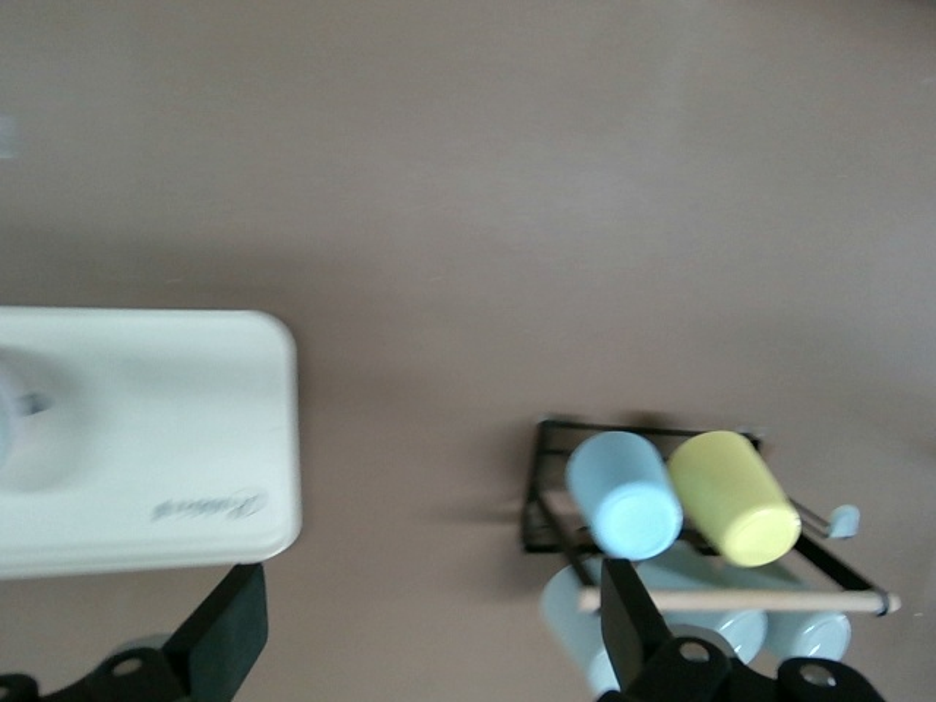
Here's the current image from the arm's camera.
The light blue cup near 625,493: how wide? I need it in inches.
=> About 2.7 inches across.
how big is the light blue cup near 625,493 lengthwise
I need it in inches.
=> 3.9 inches or so.
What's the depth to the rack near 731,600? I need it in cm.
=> It's 38.2 centimetres away.
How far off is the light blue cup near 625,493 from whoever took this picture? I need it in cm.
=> The depth is 38.0 centimetres.
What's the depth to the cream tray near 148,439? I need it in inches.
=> About 18.2 inches from the camera.
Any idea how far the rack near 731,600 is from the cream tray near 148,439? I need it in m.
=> Around 0.460 metres, point to point.
